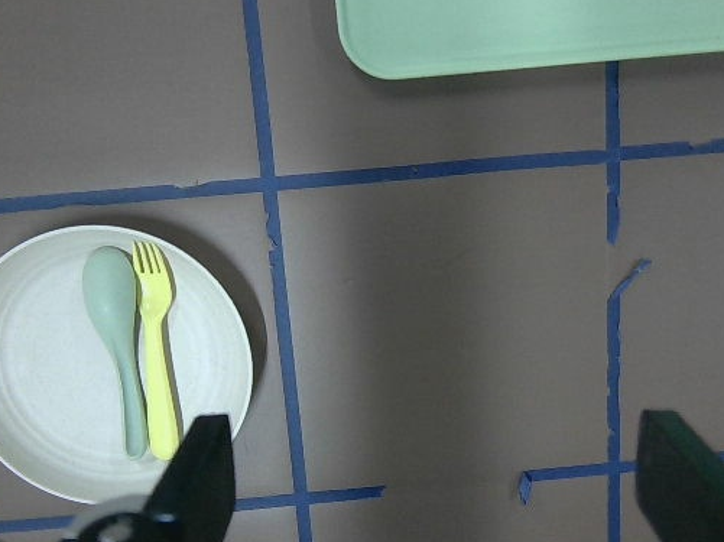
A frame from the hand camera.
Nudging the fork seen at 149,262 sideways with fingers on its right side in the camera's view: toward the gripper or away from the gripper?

away from the gripper

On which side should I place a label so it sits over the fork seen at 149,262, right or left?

left

